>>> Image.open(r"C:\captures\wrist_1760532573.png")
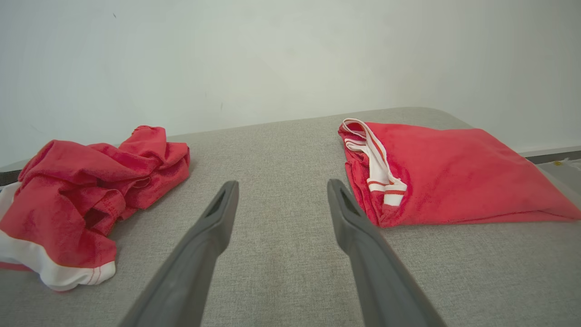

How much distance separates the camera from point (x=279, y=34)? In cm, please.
52.4cm.
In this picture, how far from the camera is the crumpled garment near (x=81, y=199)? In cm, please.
19.5cm.
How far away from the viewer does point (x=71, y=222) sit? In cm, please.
17.8cm.
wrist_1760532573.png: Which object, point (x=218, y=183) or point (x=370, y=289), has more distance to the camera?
Point (x=218, y=183).
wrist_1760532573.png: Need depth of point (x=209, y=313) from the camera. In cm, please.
16.6cm.
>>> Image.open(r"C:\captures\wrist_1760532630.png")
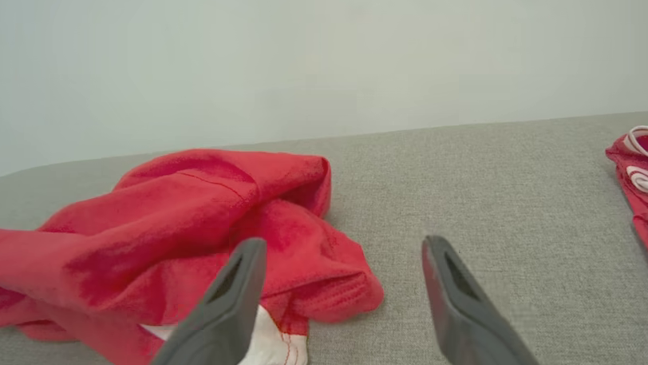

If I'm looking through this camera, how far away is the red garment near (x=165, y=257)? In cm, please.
20.1cm.
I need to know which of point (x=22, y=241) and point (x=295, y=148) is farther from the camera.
Point (x=295, y=148).
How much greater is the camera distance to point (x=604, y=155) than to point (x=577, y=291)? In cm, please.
11.5cm.
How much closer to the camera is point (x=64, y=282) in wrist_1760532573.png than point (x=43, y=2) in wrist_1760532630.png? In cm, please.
50.9cm.
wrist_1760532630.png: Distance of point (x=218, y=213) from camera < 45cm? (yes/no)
Yes.
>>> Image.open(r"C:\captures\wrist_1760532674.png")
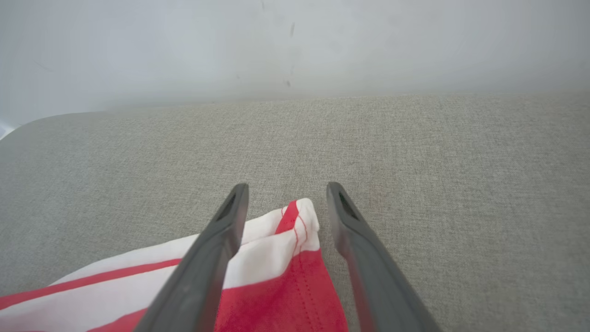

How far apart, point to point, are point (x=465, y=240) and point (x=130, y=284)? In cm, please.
20.0cm.
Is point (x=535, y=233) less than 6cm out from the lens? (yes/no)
No.
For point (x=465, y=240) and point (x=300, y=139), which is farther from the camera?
Point (x=300, y=139).
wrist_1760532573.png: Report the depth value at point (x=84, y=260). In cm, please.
18.3cm.
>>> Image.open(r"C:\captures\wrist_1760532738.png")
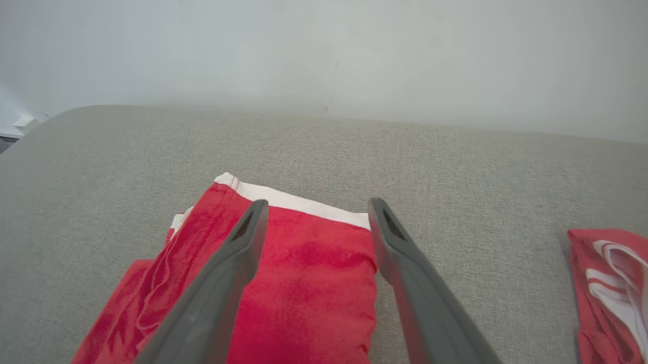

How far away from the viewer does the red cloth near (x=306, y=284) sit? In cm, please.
16.0cm.
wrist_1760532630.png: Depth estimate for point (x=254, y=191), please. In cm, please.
22.0cm.
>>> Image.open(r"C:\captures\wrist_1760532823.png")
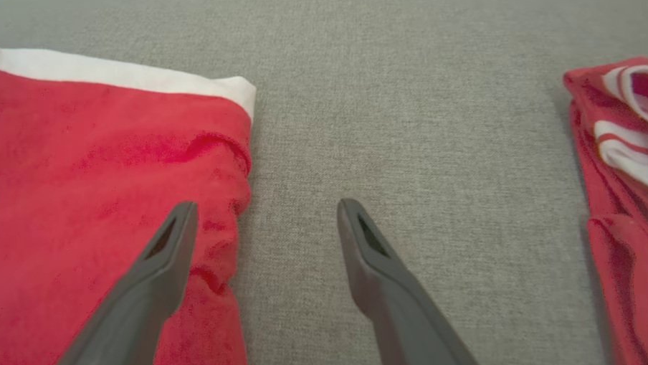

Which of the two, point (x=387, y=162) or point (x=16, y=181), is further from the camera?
Point (x=387, y=162).
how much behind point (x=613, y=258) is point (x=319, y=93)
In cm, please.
5.5cm.
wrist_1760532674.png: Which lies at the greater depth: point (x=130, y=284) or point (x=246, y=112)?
Point (x=246, y=112).
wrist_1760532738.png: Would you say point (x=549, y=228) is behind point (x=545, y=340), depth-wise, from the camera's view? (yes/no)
Yes.
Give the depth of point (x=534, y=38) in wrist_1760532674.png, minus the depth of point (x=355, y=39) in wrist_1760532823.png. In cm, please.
3.5cm.
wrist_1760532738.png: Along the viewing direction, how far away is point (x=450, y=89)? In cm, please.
44.6cm.
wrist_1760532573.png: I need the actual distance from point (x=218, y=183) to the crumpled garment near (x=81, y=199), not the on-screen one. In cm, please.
13.1cm.
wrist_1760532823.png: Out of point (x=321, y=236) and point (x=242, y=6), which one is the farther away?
Point (x=242, y=6).
